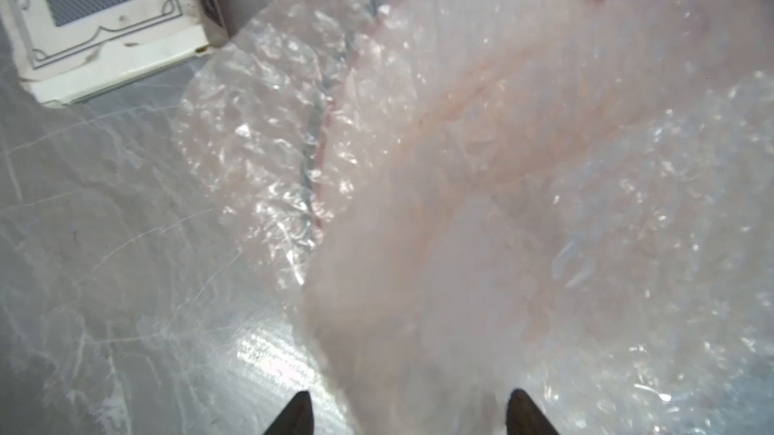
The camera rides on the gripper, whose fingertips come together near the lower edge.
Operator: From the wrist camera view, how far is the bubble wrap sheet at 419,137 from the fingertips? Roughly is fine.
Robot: My estimate: 8 cm.
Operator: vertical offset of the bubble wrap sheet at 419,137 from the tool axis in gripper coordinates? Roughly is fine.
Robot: It's 5 cm up.
